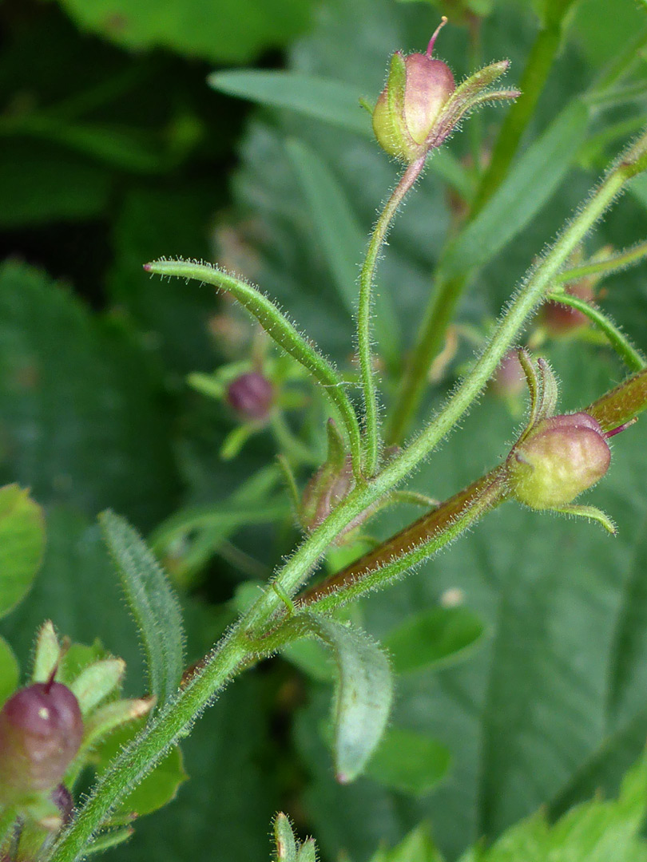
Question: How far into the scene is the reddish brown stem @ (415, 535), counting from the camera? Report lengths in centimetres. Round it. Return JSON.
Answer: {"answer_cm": 7}

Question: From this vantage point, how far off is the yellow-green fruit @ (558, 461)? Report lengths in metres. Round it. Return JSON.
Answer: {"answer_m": 0.06}

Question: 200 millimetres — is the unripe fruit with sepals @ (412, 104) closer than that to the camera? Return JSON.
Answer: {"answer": true}

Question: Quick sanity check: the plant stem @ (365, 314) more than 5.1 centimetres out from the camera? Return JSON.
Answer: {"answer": true}

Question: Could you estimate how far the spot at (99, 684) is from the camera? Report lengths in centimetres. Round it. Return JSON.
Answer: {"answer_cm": 7}

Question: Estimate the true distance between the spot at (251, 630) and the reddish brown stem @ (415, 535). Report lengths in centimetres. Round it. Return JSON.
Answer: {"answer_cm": 1}

